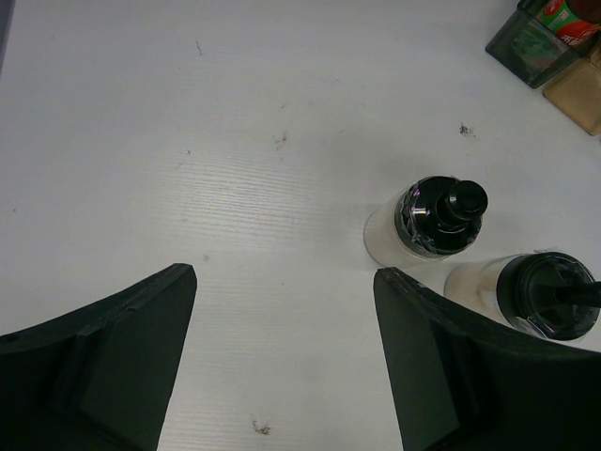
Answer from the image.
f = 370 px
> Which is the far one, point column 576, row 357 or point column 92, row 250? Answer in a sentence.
That would be point column 92, row 250.
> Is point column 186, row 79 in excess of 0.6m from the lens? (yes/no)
no
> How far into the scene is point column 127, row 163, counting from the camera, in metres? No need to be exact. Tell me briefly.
Approximately 0.36m.
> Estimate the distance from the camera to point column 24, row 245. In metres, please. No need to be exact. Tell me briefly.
0.34m from the camera.
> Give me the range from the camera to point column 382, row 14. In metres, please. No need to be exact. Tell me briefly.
Close to 0.41m.
